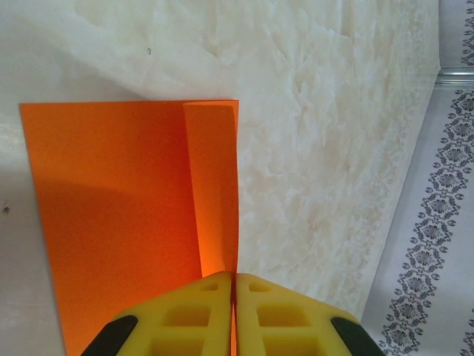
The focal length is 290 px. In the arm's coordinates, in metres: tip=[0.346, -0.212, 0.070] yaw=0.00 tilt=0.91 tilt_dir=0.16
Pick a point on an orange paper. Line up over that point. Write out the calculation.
Orange paper: pixel (135, 178)
Where the gripper would land: (138, 235)
Gap right in the image ≈ 0.002 m
Gap up in the image ≈ 0.026 m
Image right, in the arm's axes = (cos(yaw), sin(yaw)) = (cos(0.00), sin(0.00)) = (1.000, 0.000)
Image up, in the arm's axes = (-sin(yaw), cos(yaw)) = (0.000, 1.000)
Move = gap right * image right + gap up * image up = 0.002 * (1.000, 0.000) + 0.026 * (0.000, 1.000) = (0.002, 0.026) m
New position = tip + move = (0.346, -0.212) + (0.002, 0.026) = (0.348, -0.186) m
Distance to move = sqrt(0.002^2 + 0.026^2) = 0.026 m
Lined up before moving (within 0.02 m)? 0.026 >= 0.02, so no
